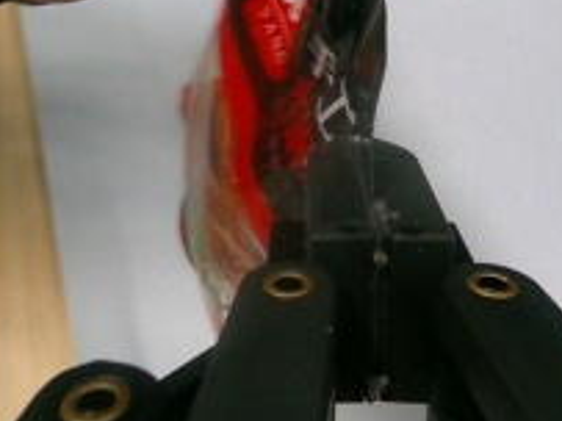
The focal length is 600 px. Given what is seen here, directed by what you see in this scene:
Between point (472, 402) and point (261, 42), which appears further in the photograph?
point (261, 42)

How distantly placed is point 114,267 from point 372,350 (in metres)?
0.27

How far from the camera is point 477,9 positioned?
1.447 ft

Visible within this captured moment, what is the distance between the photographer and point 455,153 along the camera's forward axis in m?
0.37

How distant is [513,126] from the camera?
37.7cm

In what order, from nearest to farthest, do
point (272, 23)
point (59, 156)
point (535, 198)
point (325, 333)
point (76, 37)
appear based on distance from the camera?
point (325, 333), point (272, 23), point (535, 198), point (59, 156), point (76, 37)

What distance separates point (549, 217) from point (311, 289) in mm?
303

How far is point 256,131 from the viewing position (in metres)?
0.16

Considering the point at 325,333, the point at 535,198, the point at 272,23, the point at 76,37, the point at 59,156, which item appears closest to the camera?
the point at 325,333

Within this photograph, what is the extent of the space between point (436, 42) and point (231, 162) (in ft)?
1.00

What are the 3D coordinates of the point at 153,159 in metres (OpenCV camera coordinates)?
(-0.078, -0.032, 0.369)

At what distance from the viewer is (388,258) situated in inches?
3.23

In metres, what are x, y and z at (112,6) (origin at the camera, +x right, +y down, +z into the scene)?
(-0.130, -0.156, 0.453)

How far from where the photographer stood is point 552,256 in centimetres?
32.5

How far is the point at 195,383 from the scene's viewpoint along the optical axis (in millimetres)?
70

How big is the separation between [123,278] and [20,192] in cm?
10.7

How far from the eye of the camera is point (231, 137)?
0.16 metres

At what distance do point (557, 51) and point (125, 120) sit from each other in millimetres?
303

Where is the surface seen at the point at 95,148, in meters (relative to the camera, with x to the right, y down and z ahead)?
(-0.116, -0.039, 0.375)

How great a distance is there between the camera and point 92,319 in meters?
0.31

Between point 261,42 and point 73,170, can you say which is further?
point 73,170

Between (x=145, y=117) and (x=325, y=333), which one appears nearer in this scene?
(x=325, y=333)
